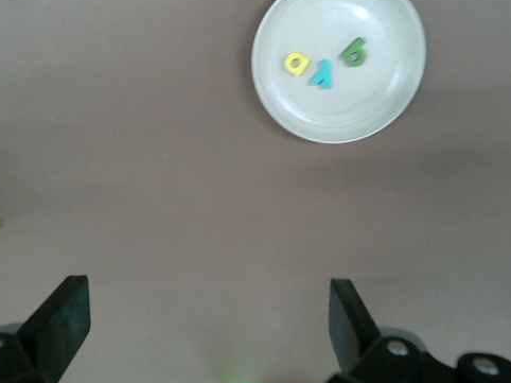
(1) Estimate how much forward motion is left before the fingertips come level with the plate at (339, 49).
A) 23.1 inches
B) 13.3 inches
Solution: B)
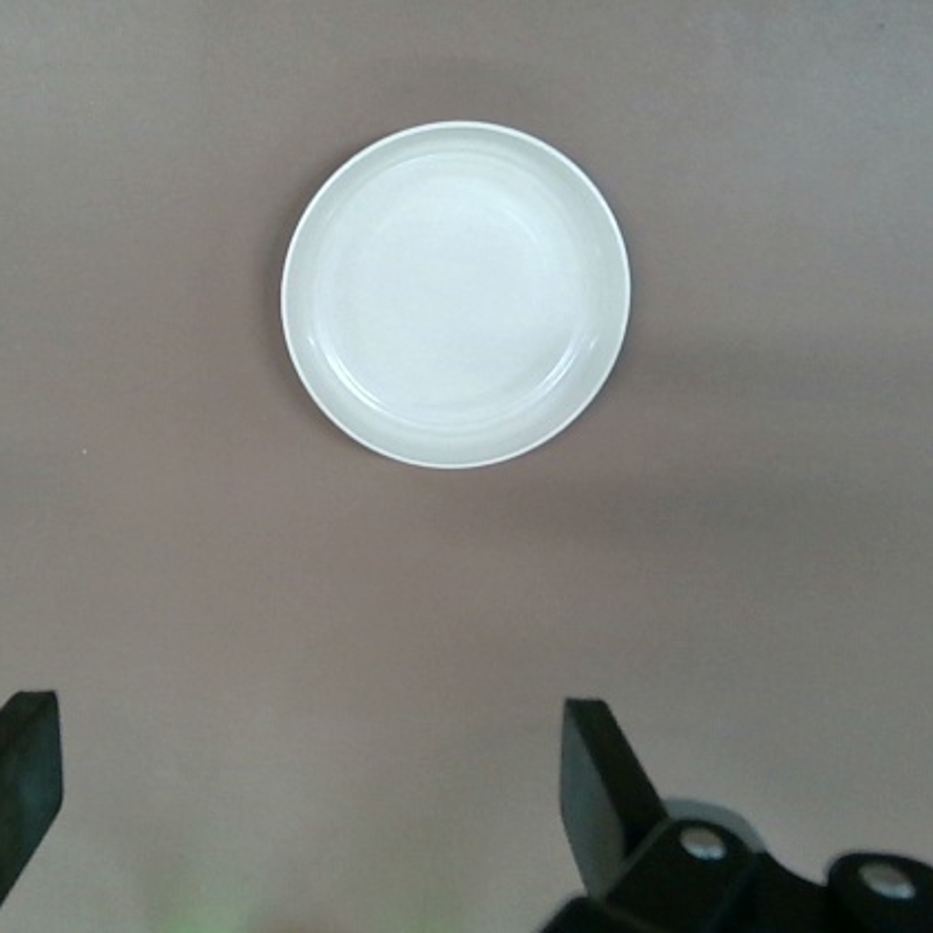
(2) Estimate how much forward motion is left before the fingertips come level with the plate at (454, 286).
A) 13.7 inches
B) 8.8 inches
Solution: A)
